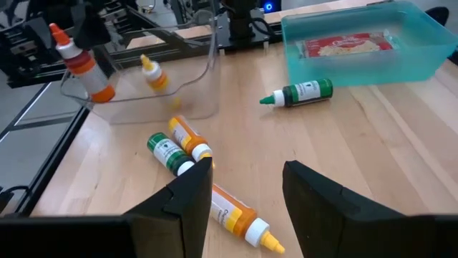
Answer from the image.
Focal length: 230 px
### If I stand where the camera is, which way do I move my hand to go from the green-capped bottle seen at 310,92 to the orange bottle seen at 234,215, right or left?
left

### If the arm is centered on the green-capped bottle seen at 310,92 and needs to be centered on the orange bottle seen at 234,215, does it move right or left in the camera view?
left

